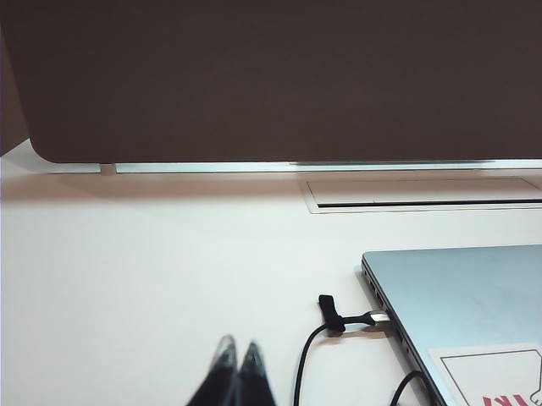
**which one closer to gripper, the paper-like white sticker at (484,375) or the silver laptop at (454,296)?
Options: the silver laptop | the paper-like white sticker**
the paper-like white sticker

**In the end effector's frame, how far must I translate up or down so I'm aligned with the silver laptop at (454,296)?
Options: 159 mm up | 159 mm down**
159 mm down

